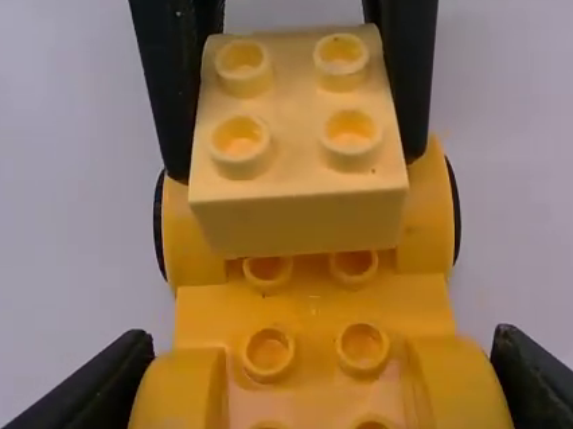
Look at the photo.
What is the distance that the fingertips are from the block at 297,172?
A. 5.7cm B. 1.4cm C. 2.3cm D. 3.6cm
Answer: D
